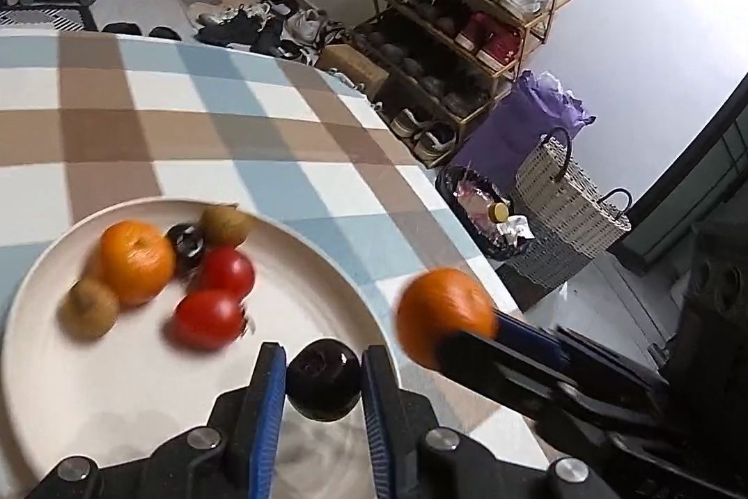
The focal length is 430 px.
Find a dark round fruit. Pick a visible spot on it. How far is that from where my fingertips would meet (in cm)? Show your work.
Where the fingertips would meet: at (322, 357), depth ≈ 13.1 cm
Dark round fruit: at (323, 379), depth ≈ 12.1 cm
Forward = object depth - fingertip depth = 12.1 - 13.1 = -1.0 cm
Right of the fingertips ≈ 0.0 cm
Down from the fingertips ≈ 0.4 cm
Total distance = √(forward² + right² + down²) = √((-1.0)² + 0.0² + 0.4²) = 1.1 cm
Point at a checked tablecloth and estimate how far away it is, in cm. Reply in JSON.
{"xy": [22, 121], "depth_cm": 27.4}
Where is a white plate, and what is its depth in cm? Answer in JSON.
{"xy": [55, 401], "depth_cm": 17.0}
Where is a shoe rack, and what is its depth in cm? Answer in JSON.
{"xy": [475, 18], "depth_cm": 152.7}
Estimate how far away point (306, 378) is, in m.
0.122
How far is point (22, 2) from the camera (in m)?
1.082
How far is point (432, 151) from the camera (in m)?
1.762
